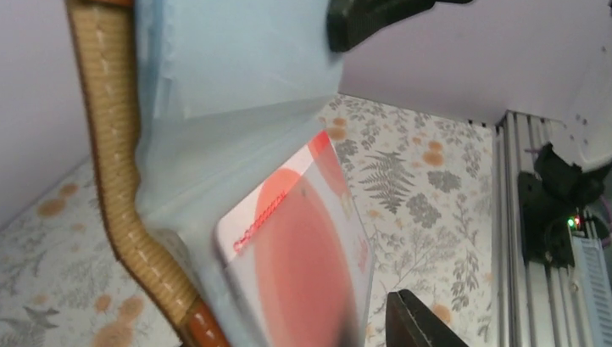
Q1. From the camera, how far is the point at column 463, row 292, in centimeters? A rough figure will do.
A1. 50 cm.

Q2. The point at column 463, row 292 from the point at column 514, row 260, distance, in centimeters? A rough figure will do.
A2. 11 cm.

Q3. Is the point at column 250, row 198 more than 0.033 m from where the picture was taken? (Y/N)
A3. Y.

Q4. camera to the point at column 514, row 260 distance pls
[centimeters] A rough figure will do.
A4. 54 cm.

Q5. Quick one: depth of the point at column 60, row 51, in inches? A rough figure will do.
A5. 22 in.

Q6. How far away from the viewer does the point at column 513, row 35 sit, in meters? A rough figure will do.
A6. 0.71 m.

